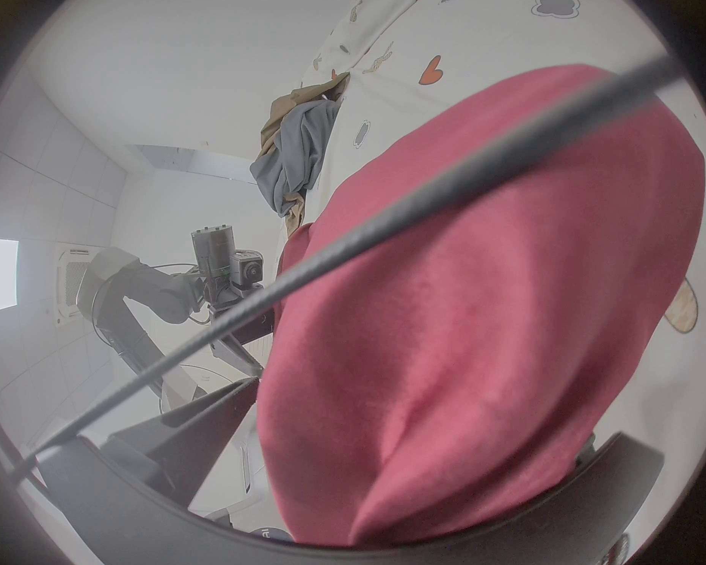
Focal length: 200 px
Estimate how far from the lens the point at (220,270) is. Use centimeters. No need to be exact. 21 cm
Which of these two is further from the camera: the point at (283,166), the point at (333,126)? The point at (283,166)
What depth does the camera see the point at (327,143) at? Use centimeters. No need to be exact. 39 cm
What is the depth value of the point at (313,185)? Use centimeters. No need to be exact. 46 cm
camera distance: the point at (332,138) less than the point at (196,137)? Yes
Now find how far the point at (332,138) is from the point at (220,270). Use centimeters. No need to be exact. 34 cm
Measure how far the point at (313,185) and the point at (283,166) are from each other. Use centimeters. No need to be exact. 9 cm
